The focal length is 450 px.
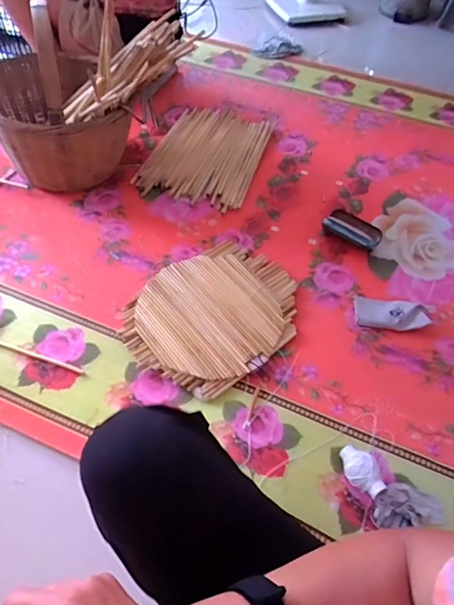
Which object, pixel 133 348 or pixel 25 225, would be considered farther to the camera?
pixel 25 225

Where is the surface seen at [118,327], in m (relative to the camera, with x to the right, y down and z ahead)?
(-0.248, 0.058, 1.031)

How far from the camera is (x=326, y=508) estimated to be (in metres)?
0.813

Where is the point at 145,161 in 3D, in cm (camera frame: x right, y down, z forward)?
(-25.7, -44.2, 142.1)

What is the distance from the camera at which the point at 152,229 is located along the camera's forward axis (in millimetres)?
1239

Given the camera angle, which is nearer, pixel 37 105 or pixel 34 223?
pixel 34 223

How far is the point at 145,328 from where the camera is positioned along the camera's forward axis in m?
1.010

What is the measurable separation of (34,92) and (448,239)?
4.167ft

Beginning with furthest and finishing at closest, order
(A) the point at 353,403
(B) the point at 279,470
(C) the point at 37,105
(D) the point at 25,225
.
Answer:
1. (C) the point at 37,105
2. (D) the point at 25,225
3. (A) the point at 353,403
4. (B) the point at 279,470

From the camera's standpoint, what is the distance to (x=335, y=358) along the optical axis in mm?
1020

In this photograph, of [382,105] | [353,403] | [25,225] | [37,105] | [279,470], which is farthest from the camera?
[382,105]

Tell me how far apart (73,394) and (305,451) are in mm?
485

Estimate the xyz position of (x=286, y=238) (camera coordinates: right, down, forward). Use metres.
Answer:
(0.162, -0.173, 1.225)

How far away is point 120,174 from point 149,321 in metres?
0.608

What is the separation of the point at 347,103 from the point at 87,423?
128.5 cm

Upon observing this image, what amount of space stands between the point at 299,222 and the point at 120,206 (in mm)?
506

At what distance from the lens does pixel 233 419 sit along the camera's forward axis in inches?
35.84

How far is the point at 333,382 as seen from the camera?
972 mm

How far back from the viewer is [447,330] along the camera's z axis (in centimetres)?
108.2

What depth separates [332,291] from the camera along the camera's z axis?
3.688 ft

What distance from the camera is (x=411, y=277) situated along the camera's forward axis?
1188 millimetres

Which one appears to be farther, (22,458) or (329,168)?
(329,168)

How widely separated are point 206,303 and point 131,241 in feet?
1.020
